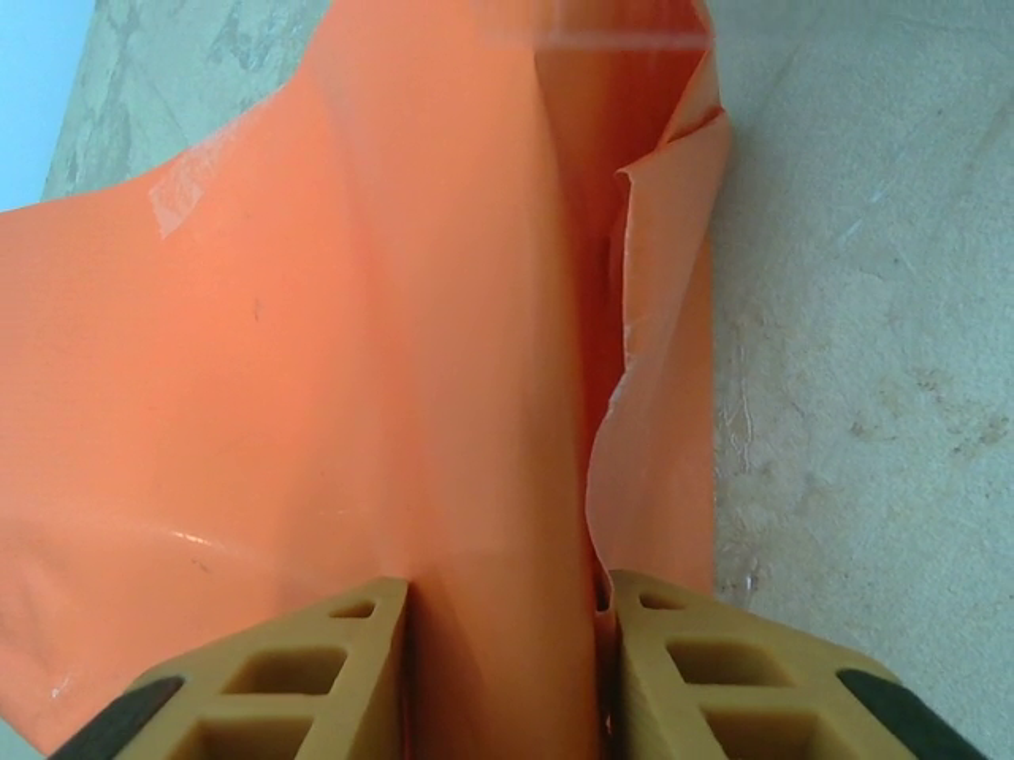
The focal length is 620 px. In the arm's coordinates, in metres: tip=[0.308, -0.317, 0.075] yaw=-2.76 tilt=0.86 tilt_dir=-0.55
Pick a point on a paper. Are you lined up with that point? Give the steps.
Paper: pixel (319, 357)
Spot straight below the gripper: (505, 601)
Offset right in the image ≈ -0.031 m
Offset up in the image ≈ 0.041 m
Image right, in the arm's axes = (cos(yaw), sin(yaw)) = (cos(-2.76), sin(-2.76)) = (-0.928, -0.372)
Image up, in the arm's axes = (-sin(yaw), cos(yaw)) = (0.372, -0.928)
Move = offset right × image right + offset up × image up = -0.031 × (-0.928, -0.372) + 0.041 × (0.372, -0.928) = (0.044, -0.027) m
Target = tip + move = (0.308, -0.317) + (0.044, -0.027) = (0.352, -0.344) m
Distance to move = √(0.044² + (-0.027)²) = 0.052 m
Lined up (within 0.02 m)? 0.052 ≥ 0.02, so no
